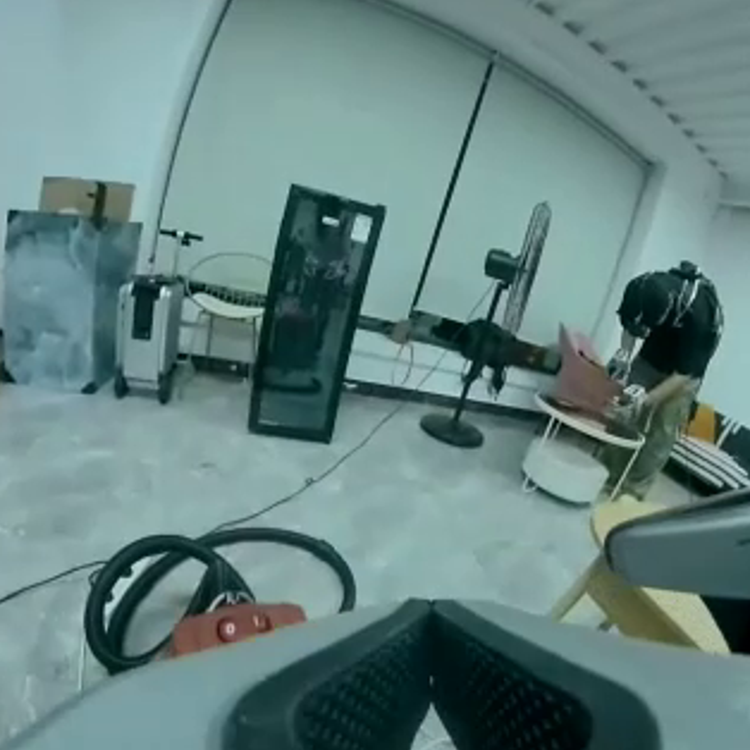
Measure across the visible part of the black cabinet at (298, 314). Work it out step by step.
Physical size ≈ 39.3 cm
Edges: (264, 306), (355, 328)
Size in the image = √((355 − 264)² + (328 − 306)²) = 94 px
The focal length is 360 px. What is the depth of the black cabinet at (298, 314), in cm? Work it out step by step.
Distance from the camera = focal length × physical size / size in the image = 360 × 39.3 / 94 = 150.5 cm
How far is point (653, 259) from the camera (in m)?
2.935
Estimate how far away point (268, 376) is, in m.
1.497
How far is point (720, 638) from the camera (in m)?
0.459
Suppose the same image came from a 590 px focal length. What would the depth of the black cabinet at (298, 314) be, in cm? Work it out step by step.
Distance from the camera = focal length × physical size / size in the image = 590 × 39.3 / 94 = 246.7 cm
